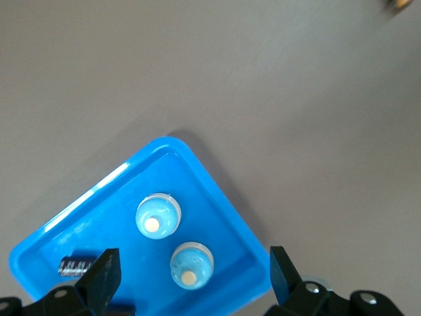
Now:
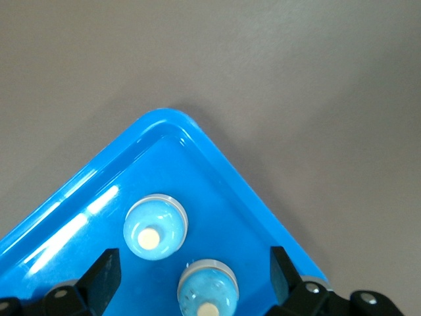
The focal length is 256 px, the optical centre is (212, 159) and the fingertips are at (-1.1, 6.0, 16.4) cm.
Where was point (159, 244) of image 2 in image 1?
[159, 229]
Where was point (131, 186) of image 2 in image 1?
[143, 186]
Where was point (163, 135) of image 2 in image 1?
[167, 152]
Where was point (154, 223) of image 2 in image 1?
[156, 215]
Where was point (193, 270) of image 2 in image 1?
[181, 248]
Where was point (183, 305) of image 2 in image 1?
[172, 271]
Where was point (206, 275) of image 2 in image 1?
[190, 253]
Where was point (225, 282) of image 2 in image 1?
[203, 259]
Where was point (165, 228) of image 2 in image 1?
[163, 218]
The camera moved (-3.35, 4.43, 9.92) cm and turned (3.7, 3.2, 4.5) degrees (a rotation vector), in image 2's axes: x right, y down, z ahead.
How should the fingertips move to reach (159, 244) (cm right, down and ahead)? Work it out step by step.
In image 1: (159, 229)
Lens distortion: small
Corrected for the turn = (159, 229) rotated by (-3.7, -3.2, -4.5) degrees = (149, 253)
Shift in x = 149 − 159 = -10 px
Pixels from centre = 149 − 212 = -63 px
Depth = (focal length × move right − pixels from centre × move ahead) ÷ shift = (256 × (-3.35) − (-63) × 9.92) ÷ (-10) = (-857.6 − (-624.96)) ÷ (-10) = -232.64 ÷ (-10) = 23.3 cm
Right of the camera = (x − centre x) × depth ÷ focal length = (159 − 212) × 23.3 ÷ 256 = -4.8 cm
Down from the camera = (y − centre y) × depth ÷ focal length = (244 − 159) × 23.3 ÷ 256 = 7.7 cm
Offset = (right, down, depth) − fingertips = (-4.8, 7.7, 23.3) − (-1.1, 6.0, 16.4) = (-3.7, 1.7, 6.9) cm
If I closed now, would that point be between the fingertips? no
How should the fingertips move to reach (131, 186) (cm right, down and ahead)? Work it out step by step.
In image 1: (143, 186)
Lens distortion: small
Corrected for the turn = (143, 186) rotated by (-3.7, -3.2, -4.5) degrees = (130, 210)
Shift in y = 210 − 186 = 24 px
Pixels from centre = 210 − 159 = 51 px
Depth = (focal length × move down − pixels from centre × move ahead) ÷ shift = (256 × 4.43 − 51 × 9.92) ÷ 24 = (1134.08 − 505.92) ÷ 24 = 628.16 ÷ 24 = 26.2 cm
Right of the camera = (x − centre x) × depth ÷ focal length = (131 − 212) × 26.2 ÷ 256 = -8.3 cm
Down from the camera = (y − centre y) × depth ÷ focal length = (186 − 159) × 26.2 ÷ 256 = 2.8 cm
Offset = (right, down, depth) − fingertips = (-8.3, 2.8, 26.2) − (-1.1, 6.0, 16.4) = (-7.2, -3.2, 9.8) cm
If I closed now, would that point be between the fingertips? no
